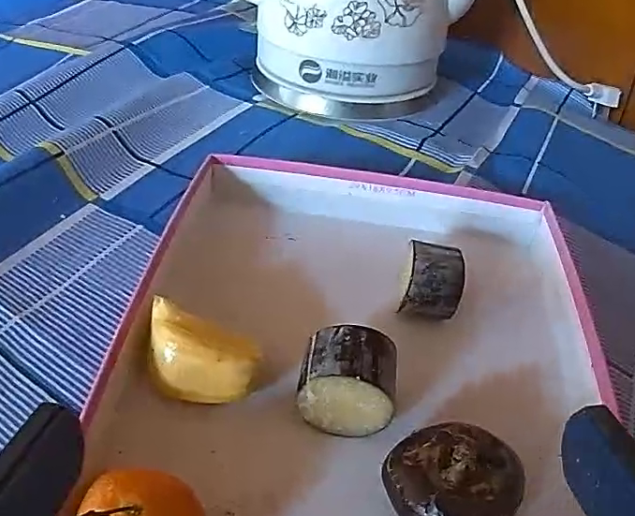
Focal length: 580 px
Of the two, pixel (40, 215) and pixel (527, 458), the one nearest the camera is pixel (527, 458).
Along the camera's viewing axis, pixel (50, 258) is 276 mm out.
In this image, the depth of pixel (388, 128) is roughly 405 mm.
Measured from the camera, pixel (565, 337) is 247 mm away.
Pixel (450, 174) is at a depth of 365 mm.
